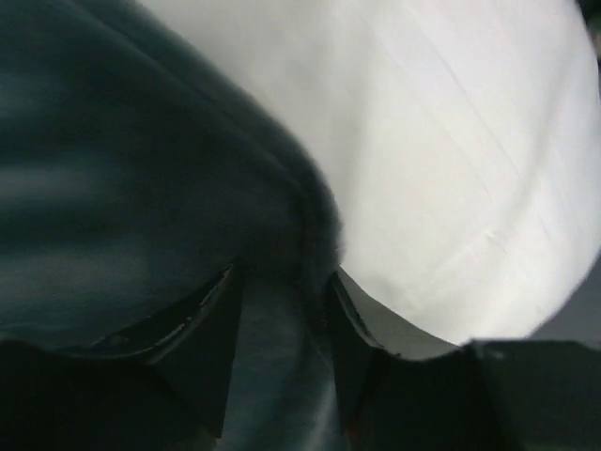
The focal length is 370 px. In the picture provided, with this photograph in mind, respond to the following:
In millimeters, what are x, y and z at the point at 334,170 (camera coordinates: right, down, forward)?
(17, -28, 176)

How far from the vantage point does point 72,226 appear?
13.4 centimetres

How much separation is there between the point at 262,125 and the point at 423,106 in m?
0.087

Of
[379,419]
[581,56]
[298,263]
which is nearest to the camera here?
[379,419]

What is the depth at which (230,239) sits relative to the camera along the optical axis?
0.535ft

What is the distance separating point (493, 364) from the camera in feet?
0.104

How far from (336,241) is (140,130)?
10.3 centimetres

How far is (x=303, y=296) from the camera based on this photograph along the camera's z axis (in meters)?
0.181

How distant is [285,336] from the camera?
0.179 meters

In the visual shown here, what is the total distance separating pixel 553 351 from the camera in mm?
33

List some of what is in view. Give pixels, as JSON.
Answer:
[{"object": "pillow", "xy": [451, 141]}]

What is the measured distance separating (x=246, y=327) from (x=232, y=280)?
0.054 meters

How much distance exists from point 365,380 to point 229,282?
0.068 metres

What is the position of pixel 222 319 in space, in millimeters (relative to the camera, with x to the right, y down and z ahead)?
(-22, 26, 106)

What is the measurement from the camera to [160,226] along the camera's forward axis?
0.147 meters

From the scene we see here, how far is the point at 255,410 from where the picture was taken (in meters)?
0.179

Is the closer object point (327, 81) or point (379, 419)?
point (379, 419)

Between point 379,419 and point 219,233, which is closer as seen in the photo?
point 379,419
